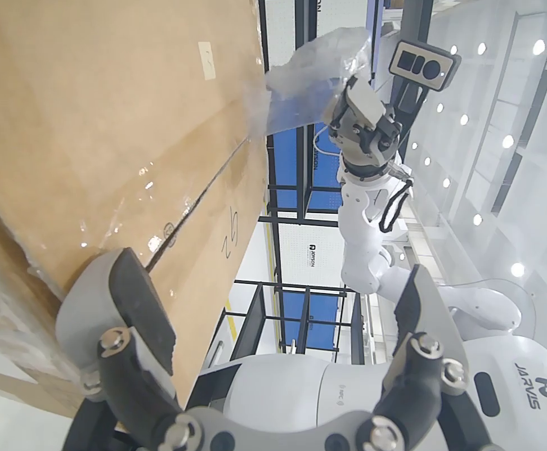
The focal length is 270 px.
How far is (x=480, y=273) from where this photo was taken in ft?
13.18

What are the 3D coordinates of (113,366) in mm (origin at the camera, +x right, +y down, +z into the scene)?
(-41, 36, 65)

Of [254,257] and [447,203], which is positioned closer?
[254,257]

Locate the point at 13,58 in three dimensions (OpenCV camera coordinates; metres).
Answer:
(-0.067, -0.043, 0.069)

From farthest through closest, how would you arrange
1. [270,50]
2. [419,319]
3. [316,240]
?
[316,240], [270,50], [419,319]

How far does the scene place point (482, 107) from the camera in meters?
4.44

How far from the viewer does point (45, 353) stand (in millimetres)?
90

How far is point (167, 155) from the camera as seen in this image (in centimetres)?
14.6

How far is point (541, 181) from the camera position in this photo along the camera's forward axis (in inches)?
136.40

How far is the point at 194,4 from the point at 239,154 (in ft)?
0.38

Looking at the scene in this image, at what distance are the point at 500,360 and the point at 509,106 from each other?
5.20 metres

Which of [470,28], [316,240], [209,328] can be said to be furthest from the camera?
[470,28]

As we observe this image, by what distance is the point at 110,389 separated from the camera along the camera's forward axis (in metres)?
0.06

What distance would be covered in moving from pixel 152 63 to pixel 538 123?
211.07 inches

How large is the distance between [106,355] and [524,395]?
0.50m

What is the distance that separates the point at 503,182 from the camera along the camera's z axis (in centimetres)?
400.2

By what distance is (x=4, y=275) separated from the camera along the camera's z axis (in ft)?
0.23

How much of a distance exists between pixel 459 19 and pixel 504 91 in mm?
1745

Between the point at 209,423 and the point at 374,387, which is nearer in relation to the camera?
the point at 209,423

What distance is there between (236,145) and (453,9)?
22.171 feet

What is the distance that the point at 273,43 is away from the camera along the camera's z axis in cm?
263.1

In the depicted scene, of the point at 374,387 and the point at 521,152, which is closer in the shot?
the point at 374,387

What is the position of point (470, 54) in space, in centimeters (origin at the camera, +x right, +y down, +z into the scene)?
(341.1, -297.3, 465.4)
